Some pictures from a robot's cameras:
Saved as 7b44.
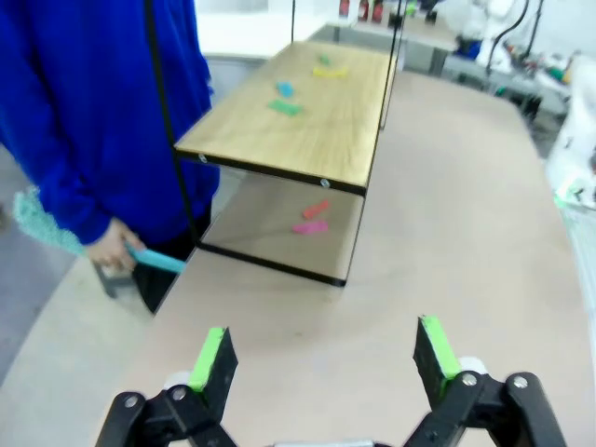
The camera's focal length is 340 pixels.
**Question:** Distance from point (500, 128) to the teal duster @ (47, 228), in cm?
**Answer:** 102.5

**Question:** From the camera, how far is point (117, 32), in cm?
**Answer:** 36.7

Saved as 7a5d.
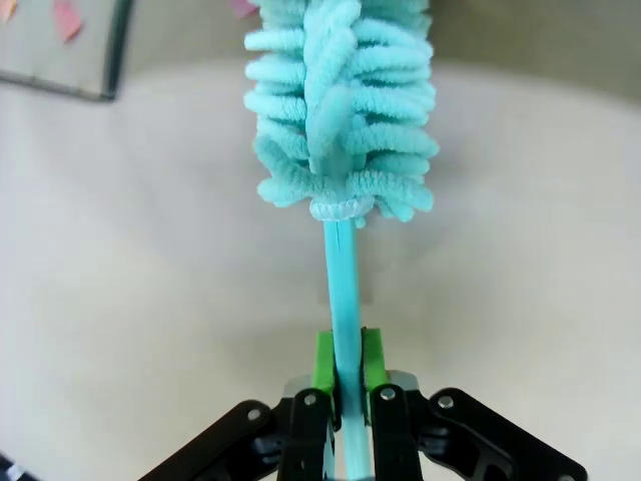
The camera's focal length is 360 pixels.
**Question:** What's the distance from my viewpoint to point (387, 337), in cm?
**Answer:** 18.4

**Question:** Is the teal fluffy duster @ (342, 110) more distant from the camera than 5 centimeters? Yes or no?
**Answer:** yes

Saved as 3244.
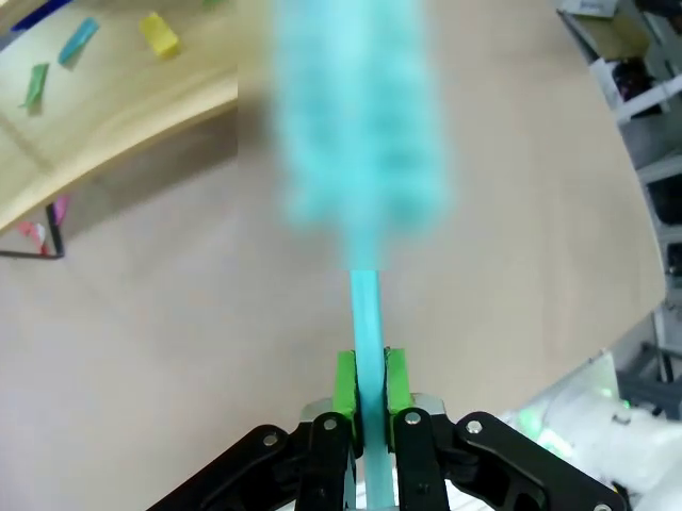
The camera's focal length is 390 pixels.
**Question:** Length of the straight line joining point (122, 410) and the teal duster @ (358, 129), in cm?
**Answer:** 45.4

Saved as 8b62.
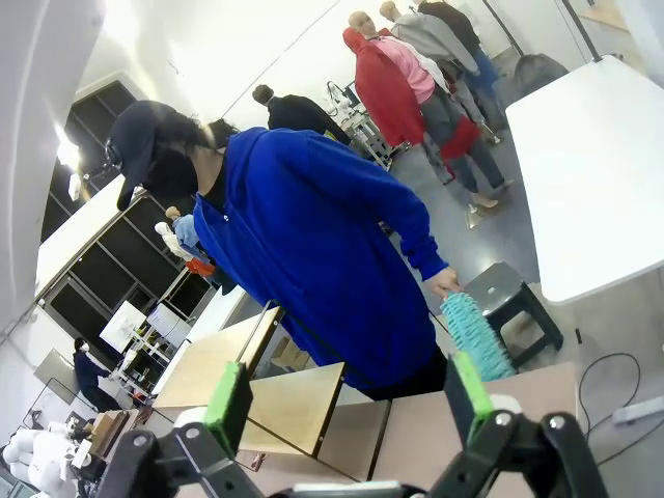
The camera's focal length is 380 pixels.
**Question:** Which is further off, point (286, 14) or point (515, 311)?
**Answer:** point (286, 14)

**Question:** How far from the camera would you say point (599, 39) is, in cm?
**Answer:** 148.2

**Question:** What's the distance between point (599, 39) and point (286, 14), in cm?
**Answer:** 474.8

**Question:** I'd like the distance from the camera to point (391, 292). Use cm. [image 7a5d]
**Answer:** 18.0

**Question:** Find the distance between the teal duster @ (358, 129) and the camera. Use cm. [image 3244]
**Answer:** 10.9

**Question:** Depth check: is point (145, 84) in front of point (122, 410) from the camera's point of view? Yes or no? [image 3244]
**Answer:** yes

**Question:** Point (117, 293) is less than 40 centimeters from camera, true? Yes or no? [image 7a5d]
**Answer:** yes

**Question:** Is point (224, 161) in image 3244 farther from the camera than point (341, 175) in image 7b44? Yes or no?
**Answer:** yes

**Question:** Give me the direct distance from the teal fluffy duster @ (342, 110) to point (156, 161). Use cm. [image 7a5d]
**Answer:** 12.3

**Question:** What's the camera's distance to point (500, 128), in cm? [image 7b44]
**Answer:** 72.6

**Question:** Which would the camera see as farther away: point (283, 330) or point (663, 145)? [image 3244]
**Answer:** point (663, 145)

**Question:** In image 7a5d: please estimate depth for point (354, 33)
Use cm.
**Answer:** 10.6

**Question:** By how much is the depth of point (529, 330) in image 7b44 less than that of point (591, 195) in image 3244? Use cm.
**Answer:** 10.3

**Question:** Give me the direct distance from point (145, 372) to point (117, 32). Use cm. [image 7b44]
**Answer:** 44.4

